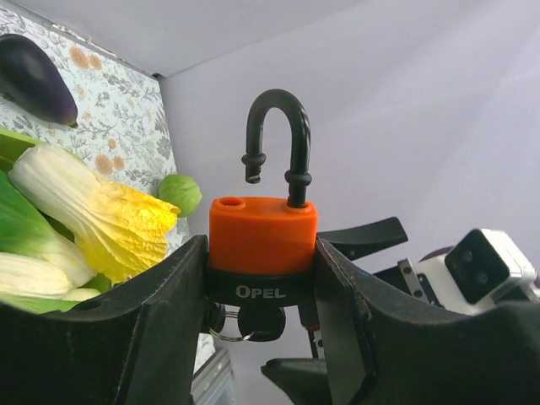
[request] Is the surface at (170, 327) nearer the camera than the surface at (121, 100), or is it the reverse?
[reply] the surface at (170, 327)
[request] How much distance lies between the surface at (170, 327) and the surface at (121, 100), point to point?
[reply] 70.5 cm
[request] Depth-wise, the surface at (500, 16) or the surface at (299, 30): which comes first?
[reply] the surface at (500, 16)
